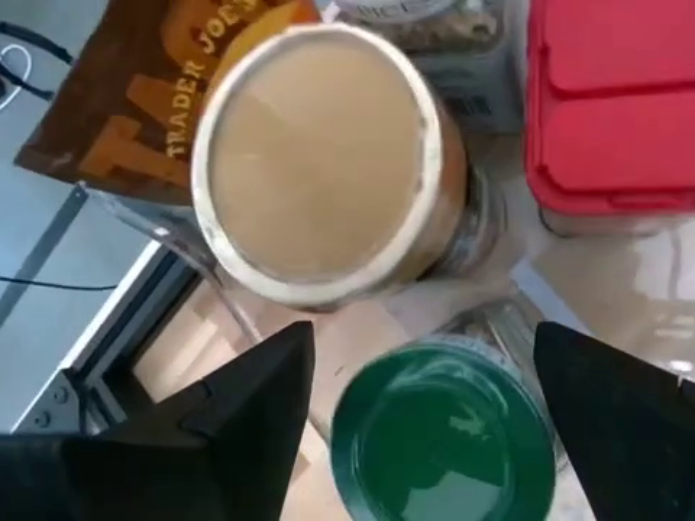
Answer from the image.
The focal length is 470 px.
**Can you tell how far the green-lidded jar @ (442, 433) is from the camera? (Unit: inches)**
3.4 inches

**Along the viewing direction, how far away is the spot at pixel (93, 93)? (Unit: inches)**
4.3 inches

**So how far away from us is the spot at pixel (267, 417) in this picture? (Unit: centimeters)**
7.7 centimeters

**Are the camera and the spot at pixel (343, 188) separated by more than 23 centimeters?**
No

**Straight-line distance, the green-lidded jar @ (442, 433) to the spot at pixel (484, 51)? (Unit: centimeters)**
8.5 centimeters

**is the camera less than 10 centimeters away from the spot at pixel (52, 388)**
No

